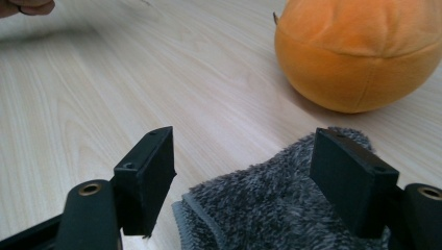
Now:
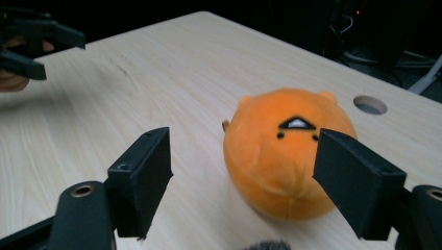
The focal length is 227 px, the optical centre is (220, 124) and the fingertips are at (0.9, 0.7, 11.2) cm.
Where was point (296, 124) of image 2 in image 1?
out of view
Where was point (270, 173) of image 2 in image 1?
[352, 29]
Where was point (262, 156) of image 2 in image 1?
[338, 15]
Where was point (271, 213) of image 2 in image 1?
[339, 97]
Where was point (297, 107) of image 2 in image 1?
out of view
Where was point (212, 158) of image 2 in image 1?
[254, 70]
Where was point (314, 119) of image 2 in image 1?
out of view
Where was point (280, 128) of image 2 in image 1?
out of view
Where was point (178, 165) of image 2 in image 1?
[217, 76]
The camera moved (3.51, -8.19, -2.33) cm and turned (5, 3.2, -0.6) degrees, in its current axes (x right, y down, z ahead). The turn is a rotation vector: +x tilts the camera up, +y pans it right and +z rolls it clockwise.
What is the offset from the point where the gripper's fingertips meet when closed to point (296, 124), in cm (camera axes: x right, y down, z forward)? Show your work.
In image 1: out of view, so can't triangulate
Estimated depth ≈ 18.0 cm
Right of the camera = (x - centre x) · depth / focal length = (296 - 220) · 18.0 / 227 = 6.0 cm
Down from the camera = (y - centre y) · depth / focal length = (124 - 124) · 18.0 / 227 = 0.0 cm
Offset = (right, down, depth) - fingertips = (6.0, 0.0, 18.0) - (0.9, 0.7, 11.2) = (5.1, -0.7, 6.8) cm
Between the fingers? no
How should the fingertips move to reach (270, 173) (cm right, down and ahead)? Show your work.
In image 1: (352, 29)
Lens distortion: small
Corrected for the turn = (352, 29) rotated by (-5, -3.2, 0.6) degrees = (333, 55)
Shift in y = 55 - 173 = -118 px
Pixels from centre = 55 - 124 = -69 px
Depth = (focal length · move down - pixels from centre · move ahead) / shift = (227 · (-8.19) - (-69) · (-2.33)) / (-118) = (-1859.13 - 160.77) / (-118) = -2019.9 / (-118) = 17.1 cm
Right of the camera = (x - centre x) · depth / focal length = (270 - 220) · 17.1 / 227 = 3.8 cm
Down from the camera = (y - centre y) · depth / focal length = (173 - 124) · 17.1 / 227 = 3.7 cm
Offset = (right, down, depth) - fingertips = (3.8, 3.7, 17.1) - (0.9, 0.7, 11.2) = (2.9, 3.0, 5.9) cm
Between the fingers? no
